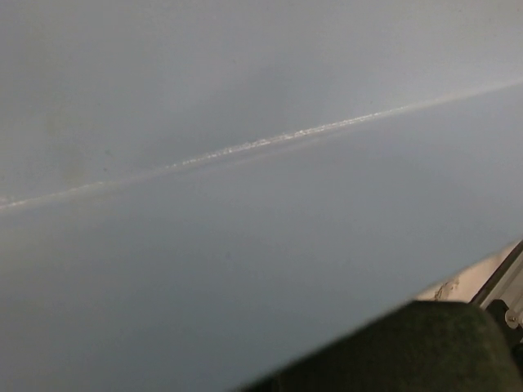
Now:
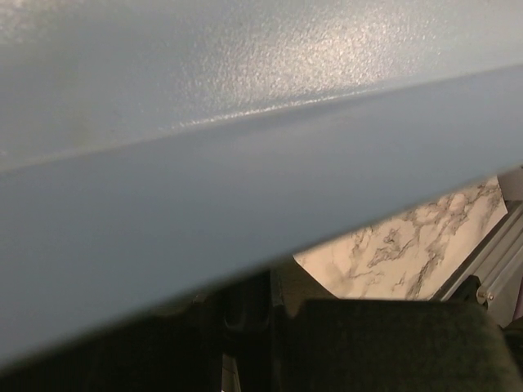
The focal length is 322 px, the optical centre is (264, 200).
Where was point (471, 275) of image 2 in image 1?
[496, 299]
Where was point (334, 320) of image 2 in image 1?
on the gripper
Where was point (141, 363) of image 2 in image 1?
on the gripper
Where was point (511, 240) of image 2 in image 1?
out of view
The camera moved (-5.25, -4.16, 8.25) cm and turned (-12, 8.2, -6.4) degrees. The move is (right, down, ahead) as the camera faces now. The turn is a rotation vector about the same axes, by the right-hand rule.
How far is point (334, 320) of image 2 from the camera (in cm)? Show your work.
Same point in image 1: it moves with the camera, so can't triangulate
Estimated depth ≈ 3.3 cm
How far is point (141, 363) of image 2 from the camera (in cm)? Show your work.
Same point in image 1: it moves with the camera, so can't triangulate
Estimated depth ≈ 3.5 cm
